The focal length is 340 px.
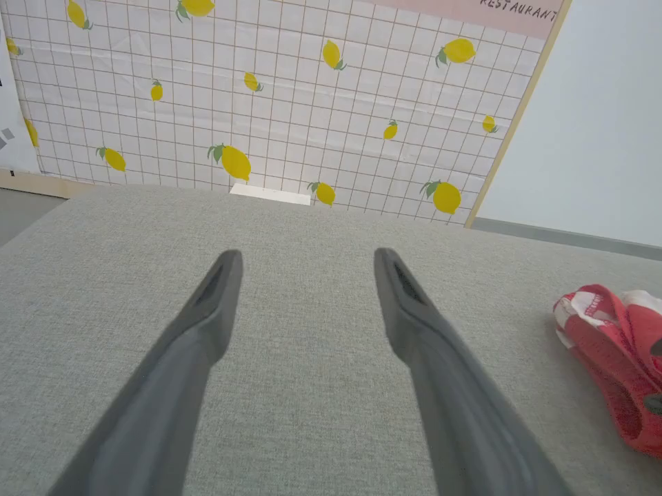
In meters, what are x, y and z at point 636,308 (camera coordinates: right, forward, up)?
(0.218, 0.261, -0.044)

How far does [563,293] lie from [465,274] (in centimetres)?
10.2

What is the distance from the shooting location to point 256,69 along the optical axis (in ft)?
2.559

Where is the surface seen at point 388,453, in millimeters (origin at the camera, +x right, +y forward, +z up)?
(32, 200, -117)

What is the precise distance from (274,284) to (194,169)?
0.752 metres

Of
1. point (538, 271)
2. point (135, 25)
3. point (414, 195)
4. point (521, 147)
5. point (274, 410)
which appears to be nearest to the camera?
point (274, 410)

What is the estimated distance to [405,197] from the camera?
0.984 metres

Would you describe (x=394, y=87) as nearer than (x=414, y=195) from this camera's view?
Yes

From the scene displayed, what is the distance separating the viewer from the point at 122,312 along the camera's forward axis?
0.241 m

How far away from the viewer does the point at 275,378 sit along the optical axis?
8.73 inches

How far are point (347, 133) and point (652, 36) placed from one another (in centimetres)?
85.2

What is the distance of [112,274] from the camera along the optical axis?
27.2 cm

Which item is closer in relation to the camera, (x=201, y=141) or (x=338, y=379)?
(x=338, y=379)

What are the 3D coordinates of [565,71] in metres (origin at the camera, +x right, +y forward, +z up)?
(0.642, 0.965, 0.484)

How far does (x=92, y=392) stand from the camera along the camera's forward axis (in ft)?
0.621

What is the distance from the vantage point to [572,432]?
0.235 m

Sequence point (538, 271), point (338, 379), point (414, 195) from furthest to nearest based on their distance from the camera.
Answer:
point (414, 195), point (538, 271), point (338, 379)

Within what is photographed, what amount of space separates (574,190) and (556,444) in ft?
3.902

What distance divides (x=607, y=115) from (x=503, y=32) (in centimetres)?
51.0

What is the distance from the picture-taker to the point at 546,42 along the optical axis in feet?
2.569

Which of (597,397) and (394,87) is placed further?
(394,87)

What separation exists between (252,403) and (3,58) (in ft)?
3.548

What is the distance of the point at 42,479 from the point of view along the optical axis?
150mm
